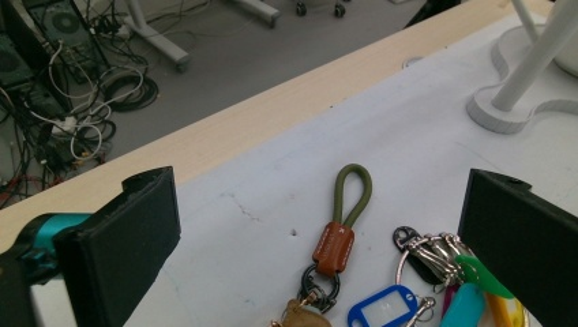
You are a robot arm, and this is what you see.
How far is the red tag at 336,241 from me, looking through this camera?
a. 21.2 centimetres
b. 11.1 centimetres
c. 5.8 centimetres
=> a
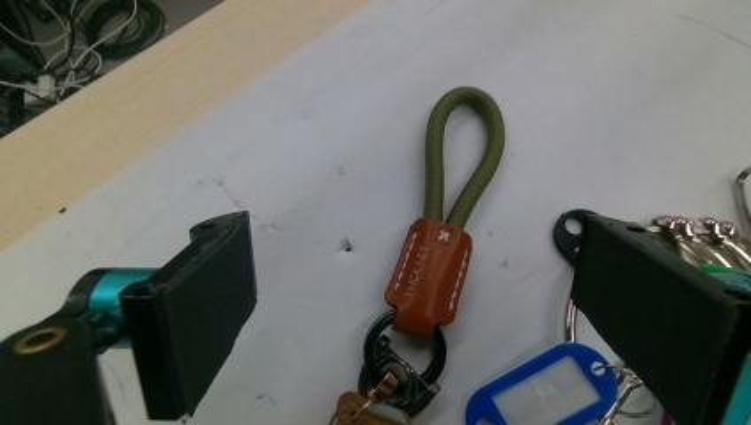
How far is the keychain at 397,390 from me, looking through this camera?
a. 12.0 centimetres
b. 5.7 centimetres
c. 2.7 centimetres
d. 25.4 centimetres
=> a
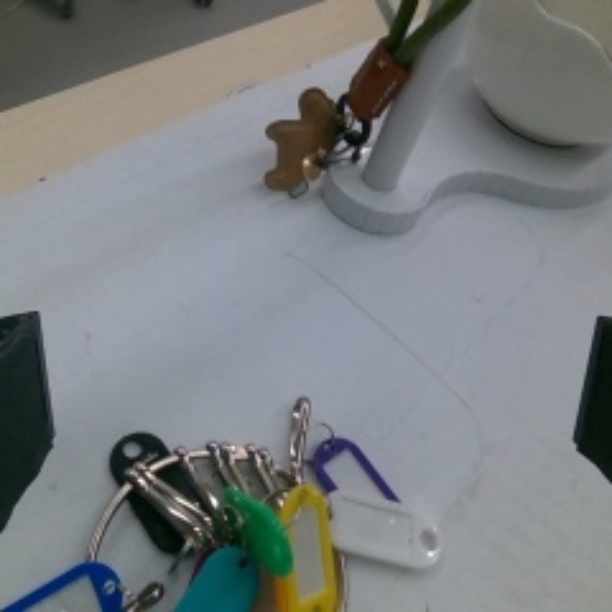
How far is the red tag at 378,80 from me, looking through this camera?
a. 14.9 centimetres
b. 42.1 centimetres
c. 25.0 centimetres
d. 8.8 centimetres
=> c
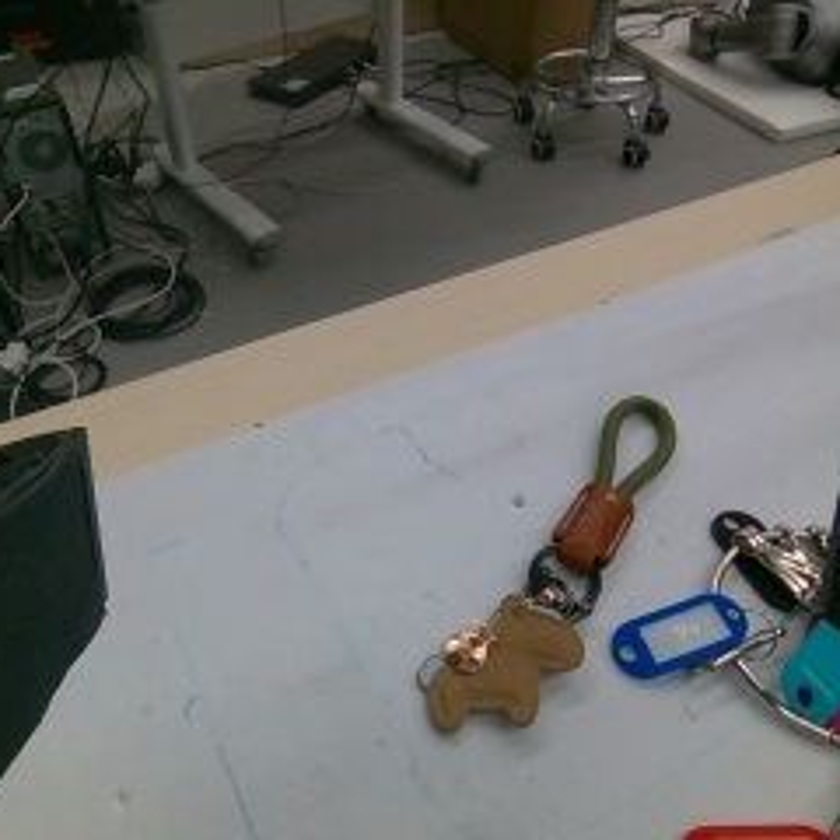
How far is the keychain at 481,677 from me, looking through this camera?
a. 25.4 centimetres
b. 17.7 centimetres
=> a
